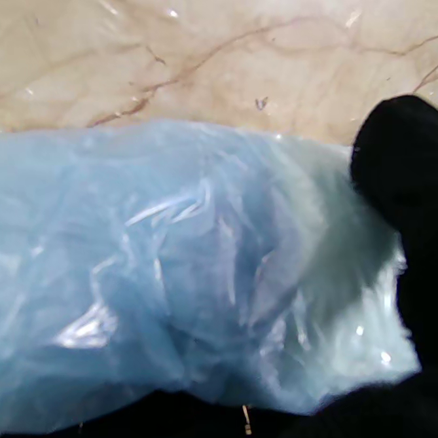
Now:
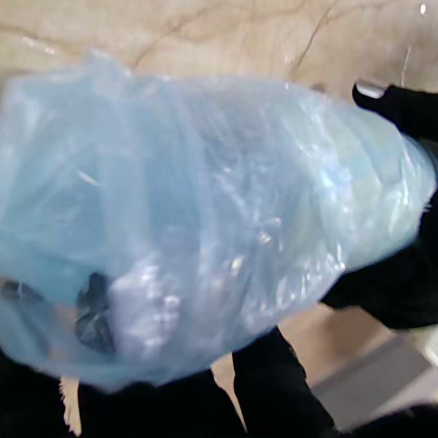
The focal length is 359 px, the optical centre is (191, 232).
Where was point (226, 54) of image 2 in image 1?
[313, 79]
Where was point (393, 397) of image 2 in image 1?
out of view
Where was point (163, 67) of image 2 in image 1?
[237, 72]
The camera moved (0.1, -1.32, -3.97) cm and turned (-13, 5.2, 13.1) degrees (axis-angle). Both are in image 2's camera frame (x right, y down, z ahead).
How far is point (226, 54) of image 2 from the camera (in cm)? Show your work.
Match in image 1: (313, 79)
Lens distortion: small
Without the rotation = (313, 79) rotated by (13, -5.2, -13.1) degrees = (241, -48)
Disparity in y = -48 - 54 = -102 px
Pixels from centre = -48 - 232 = -280 px
Depth = (focal length * move down - pixels from centre * move ahead) / disparity = (359 * (-1.32) - (-280) * (-3.97)) / (-102) = (-473.88 - 1111.6) / (-102) = -1585.48 / (-102) = 15.5 cm
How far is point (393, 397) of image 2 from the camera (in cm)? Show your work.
Match in image 1: out of view, so can't triangulate
Depth by eye: about 59.7 cm
